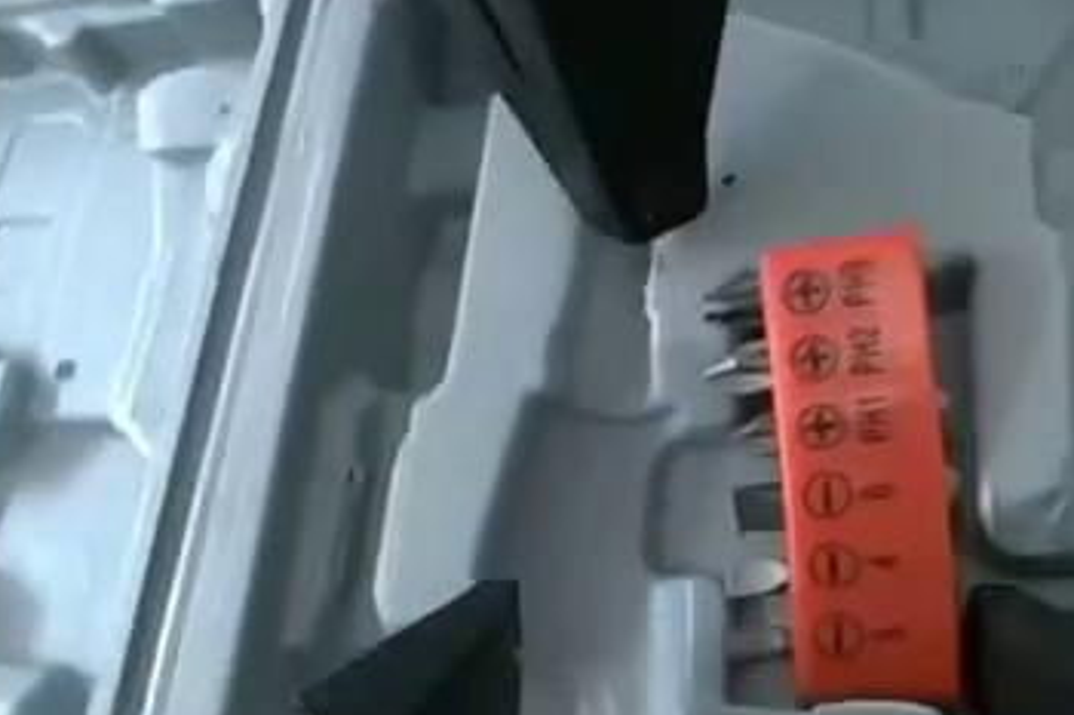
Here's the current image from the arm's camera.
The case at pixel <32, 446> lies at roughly 16 cm from the camera.
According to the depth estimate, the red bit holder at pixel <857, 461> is 11 cm from the camera.
